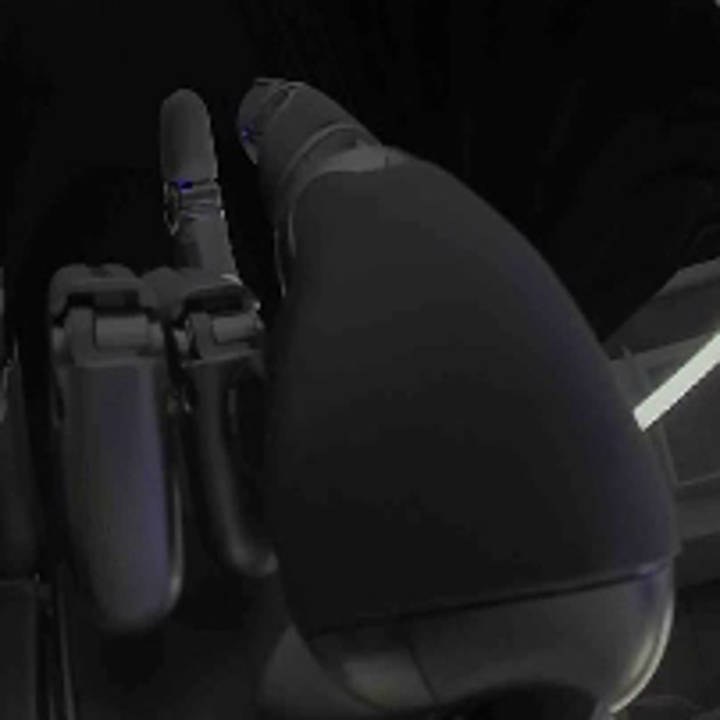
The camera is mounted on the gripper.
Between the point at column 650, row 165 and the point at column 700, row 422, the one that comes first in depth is the point at column 650, row 165.
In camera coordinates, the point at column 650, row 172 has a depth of 109.6 centimetres.
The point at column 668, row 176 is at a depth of 110.5 centimetres.
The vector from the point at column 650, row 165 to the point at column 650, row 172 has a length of 1.7 centimetres.
